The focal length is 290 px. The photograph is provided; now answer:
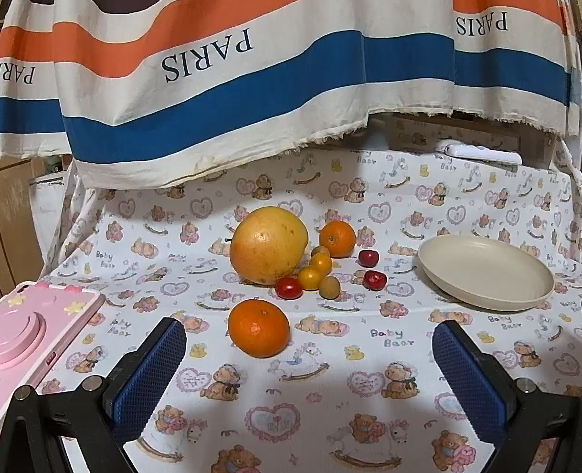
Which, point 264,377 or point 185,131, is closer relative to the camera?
point 264,377

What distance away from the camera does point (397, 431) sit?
149 millimetres

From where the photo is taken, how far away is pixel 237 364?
21.7 cm

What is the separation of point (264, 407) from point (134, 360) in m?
0.132

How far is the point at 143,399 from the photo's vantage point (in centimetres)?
7.0

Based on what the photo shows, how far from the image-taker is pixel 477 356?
0.072 metres

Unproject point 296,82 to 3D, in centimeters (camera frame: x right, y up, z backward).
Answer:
(0.4, 17.7, -30.5)

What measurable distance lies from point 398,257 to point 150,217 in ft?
1.244

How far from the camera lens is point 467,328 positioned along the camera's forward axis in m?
0.239

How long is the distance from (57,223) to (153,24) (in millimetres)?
349

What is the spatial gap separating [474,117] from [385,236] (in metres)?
0.373

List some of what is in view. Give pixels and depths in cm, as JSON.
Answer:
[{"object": "large yellow grapefruit", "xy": [268, 244], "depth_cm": 29.5}, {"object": "beige plate", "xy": [485, 272], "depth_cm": 32.7}, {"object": "striped cloth", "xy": [261, 50], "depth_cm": 30.4}, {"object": "orange", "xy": [337, 238], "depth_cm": 38.6}]

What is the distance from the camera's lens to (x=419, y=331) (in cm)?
24.5

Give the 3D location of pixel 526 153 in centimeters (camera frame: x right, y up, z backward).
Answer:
(44.9, 16.0, -41.0)

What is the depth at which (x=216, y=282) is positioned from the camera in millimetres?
345

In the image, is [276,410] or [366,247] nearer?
[276,410]

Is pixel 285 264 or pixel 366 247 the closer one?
pixel 285 264

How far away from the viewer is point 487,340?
21.8cm
